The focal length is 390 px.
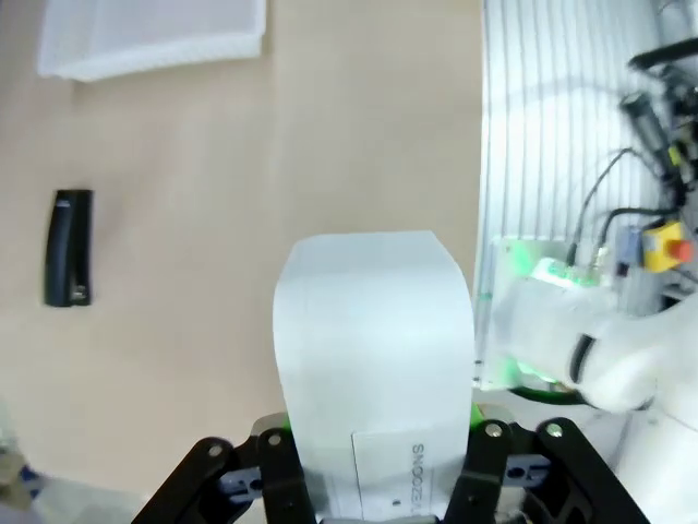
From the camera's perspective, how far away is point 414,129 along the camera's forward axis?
366mm

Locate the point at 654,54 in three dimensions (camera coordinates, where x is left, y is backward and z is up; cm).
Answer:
(-41.1, -36.3, 31.4)

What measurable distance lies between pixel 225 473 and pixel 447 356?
0.067m

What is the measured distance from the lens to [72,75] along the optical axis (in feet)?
0.890

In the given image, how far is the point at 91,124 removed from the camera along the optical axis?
31.6 cm

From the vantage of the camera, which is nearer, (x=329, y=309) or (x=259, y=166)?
(x=329, y=309)

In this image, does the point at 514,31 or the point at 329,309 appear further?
the point at 514,31

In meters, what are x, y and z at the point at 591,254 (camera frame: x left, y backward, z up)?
(-0.366, -0.540, 0.042)

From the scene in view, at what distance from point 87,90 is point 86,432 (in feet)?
1.296

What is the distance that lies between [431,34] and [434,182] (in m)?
0.159

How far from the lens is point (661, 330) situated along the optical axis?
29.7 cm

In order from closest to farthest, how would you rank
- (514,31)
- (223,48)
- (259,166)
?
(223,48)
(259,166)
(514,31)

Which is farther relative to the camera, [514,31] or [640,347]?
[514,31]

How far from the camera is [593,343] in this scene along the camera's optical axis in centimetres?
38.2

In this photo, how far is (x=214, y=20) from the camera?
1.020 ft

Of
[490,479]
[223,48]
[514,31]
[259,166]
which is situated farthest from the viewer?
[514,31]

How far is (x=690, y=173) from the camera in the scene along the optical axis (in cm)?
54.9

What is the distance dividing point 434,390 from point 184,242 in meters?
0.331

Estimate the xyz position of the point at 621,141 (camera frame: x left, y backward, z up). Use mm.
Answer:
(-460, -549, 245)

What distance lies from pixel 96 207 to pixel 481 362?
0.558m

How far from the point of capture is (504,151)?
1.727ft

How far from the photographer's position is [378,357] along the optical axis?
0.087 m

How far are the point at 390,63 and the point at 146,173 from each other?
262mm
